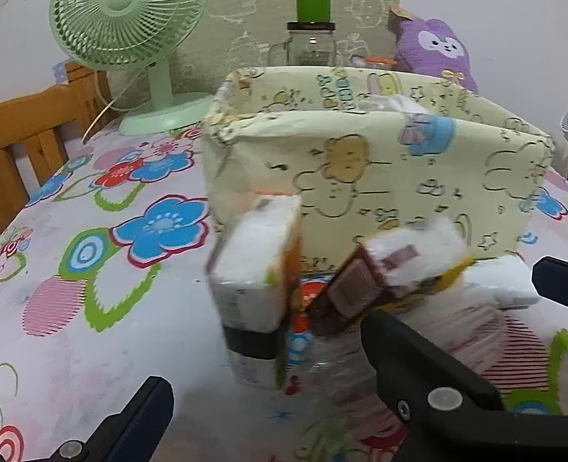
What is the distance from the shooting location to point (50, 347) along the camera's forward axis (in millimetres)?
159

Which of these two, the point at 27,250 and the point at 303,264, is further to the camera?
the point at 27,250

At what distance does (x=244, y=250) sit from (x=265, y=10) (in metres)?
0.58

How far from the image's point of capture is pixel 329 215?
0.17 metres

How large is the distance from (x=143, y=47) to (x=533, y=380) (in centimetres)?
50.3

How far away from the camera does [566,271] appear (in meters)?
0.10

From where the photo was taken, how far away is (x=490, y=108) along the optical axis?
202 millimetres

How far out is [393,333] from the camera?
8.2 cm

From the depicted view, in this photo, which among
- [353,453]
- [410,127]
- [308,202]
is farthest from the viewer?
[308,202]

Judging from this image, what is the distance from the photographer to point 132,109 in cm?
51.5

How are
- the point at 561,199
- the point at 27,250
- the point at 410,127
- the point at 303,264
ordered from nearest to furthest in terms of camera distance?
the point at 410,127, the point at 303,264, the point at 27,250, the point at 561,199

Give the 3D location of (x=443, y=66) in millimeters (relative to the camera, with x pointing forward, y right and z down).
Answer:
(466, 257, -288)

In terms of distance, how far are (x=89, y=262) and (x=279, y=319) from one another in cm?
18.2

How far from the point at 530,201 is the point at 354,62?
0.46 meters

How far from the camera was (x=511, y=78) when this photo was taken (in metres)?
0.58

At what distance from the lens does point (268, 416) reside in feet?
0.42

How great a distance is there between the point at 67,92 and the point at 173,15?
33.0cm

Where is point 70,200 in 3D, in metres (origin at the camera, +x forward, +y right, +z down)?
(0.307, -0.229, -0.042)

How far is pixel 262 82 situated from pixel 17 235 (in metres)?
0.28

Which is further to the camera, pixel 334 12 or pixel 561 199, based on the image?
pixel 334 12

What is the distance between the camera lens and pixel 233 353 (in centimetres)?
12.6

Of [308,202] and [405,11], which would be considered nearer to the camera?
[308,202]

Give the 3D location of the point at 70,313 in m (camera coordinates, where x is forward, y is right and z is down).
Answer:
(0.181, -0.141, 0.048)
